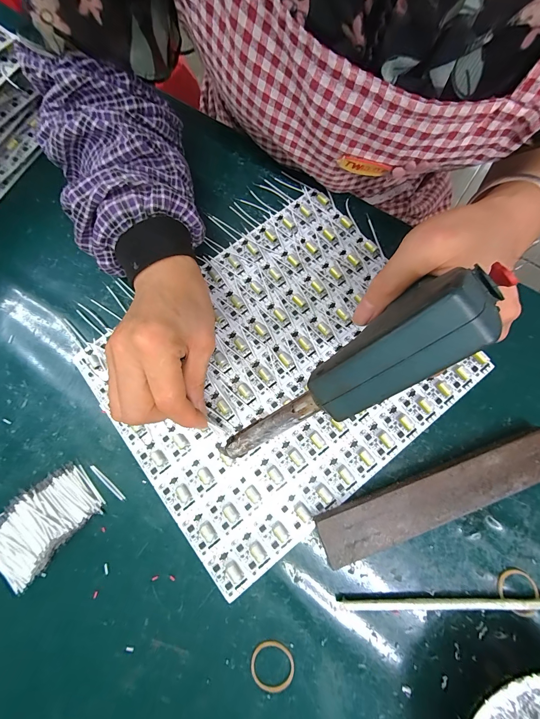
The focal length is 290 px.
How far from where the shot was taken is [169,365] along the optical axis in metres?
0.189

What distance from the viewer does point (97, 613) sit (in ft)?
0.723

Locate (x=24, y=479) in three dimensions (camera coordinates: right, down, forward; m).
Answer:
(-0.205, 0.101, 0.246)

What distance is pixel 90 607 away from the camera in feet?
0.726

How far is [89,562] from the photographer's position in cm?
22.9

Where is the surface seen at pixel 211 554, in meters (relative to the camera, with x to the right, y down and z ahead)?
(-0.046, 0.151, 0.228)

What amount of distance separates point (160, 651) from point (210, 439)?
15.2 cm

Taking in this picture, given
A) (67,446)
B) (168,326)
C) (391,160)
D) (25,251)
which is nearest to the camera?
(168,326)

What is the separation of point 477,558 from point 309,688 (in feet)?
0.506

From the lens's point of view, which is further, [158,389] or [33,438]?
[33,438]

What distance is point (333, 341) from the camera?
266 mm

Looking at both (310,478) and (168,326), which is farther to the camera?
(310,478)

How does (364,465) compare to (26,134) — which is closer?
(364,465)

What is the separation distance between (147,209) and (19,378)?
193 millimetres

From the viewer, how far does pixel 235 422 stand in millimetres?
251

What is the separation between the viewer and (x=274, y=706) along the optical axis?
8.06 inches

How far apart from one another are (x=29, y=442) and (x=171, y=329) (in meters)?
0.182

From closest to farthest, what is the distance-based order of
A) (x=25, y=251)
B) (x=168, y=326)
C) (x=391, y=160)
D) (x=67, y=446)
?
(x=168, y=326) → (x=391, y=160) → (x=67, y=446) → (x=25, y=251)

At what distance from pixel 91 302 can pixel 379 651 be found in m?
0.371

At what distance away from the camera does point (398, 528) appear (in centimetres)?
21.8

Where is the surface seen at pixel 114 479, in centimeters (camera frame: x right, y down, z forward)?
(-12.9, 10.0, 24.4)

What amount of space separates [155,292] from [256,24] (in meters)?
0.170

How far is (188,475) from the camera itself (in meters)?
0.242
